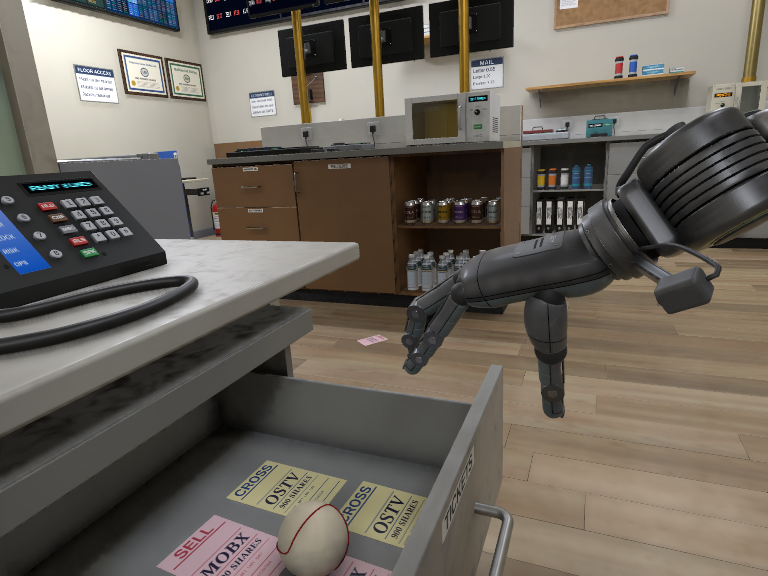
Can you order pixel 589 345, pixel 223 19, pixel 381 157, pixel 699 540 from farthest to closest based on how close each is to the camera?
pixel 223 19
pixel 381 157
pixel 589 345
pixel 699 540

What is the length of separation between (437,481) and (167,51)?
6.240m

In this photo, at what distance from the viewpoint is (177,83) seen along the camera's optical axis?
5580 millimetres

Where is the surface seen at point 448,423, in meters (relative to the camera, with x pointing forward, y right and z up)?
(0.646, 0.084, -0.176)

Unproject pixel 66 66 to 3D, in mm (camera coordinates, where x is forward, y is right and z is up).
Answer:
(4436, -2838, 1980)

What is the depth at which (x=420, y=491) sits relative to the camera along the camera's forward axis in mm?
626

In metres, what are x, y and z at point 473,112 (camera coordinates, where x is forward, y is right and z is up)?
(2.537, 0.458, 0.897)

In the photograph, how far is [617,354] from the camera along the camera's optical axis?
6.902 ft

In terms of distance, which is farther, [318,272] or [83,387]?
[318,272]

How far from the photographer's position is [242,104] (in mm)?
5878

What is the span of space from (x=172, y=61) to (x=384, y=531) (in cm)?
613.5

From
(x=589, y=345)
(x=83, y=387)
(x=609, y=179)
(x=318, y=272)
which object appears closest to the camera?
(x=83, y=387)

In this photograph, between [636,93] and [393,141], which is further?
[636,93]

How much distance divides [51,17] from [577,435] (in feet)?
17.207

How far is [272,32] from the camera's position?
549.2 centimetres

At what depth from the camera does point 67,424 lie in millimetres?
430

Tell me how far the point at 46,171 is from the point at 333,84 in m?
4.666

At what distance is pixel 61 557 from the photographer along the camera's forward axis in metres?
0.553

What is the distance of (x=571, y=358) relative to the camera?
2.091 m

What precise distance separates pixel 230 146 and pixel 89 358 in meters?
6.210

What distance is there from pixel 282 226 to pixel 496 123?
53.74 inches

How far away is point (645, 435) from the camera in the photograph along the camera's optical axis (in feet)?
4.992

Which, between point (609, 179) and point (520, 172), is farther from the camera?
point (609, 179)
